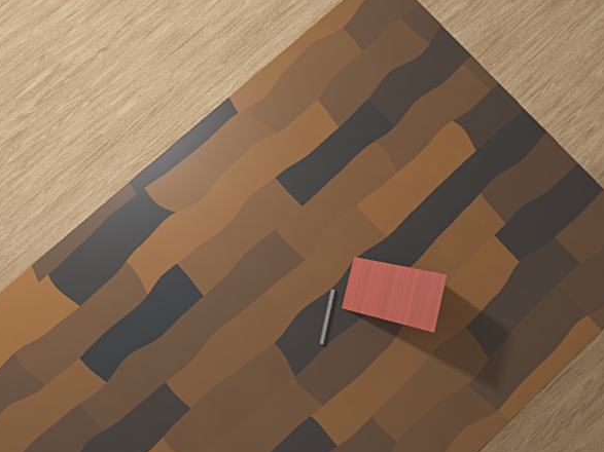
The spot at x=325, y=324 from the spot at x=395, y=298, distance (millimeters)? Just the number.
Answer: 112
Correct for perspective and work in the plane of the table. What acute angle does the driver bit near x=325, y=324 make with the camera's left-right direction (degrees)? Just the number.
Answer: 77
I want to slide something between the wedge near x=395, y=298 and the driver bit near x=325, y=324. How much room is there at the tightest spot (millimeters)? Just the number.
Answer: 15
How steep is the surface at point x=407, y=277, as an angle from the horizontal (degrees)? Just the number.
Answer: 34
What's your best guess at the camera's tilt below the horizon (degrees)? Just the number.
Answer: 82
